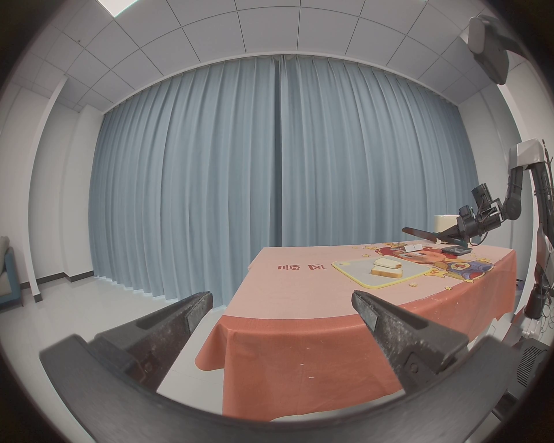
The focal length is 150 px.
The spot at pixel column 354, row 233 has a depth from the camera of 48.3 in.
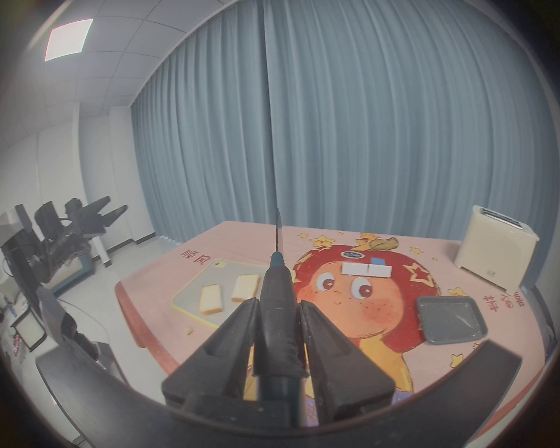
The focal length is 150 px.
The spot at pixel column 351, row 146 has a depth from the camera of 32.6 in.
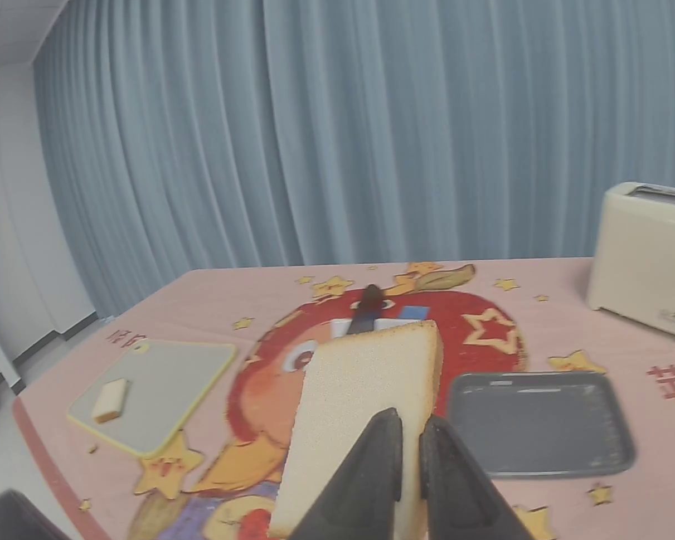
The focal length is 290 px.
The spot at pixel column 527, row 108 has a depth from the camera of 27.5 in.
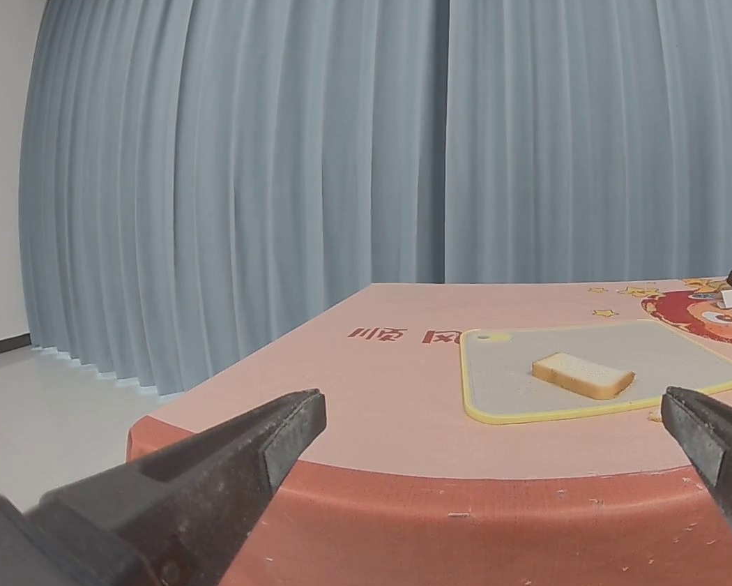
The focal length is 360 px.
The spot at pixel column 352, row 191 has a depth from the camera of 51.2 in.
